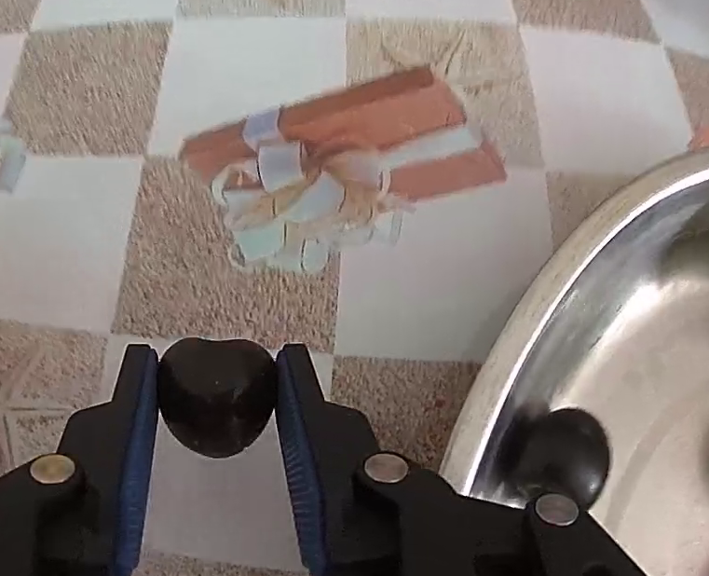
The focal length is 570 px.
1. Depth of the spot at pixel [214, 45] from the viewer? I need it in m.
0.188 metres
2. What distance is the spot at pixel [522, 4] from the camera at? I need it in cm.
19.7 centimetres
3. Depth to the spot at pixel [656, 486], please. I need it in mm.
147 millimetres
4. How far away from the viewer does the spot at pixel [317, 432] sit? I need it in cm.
9.5 centimetres
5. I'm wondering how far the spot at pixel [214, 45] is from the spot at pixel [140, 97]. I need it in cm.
3.4 centimetres
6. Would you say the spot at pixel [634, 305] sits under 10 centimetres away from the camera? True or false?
false
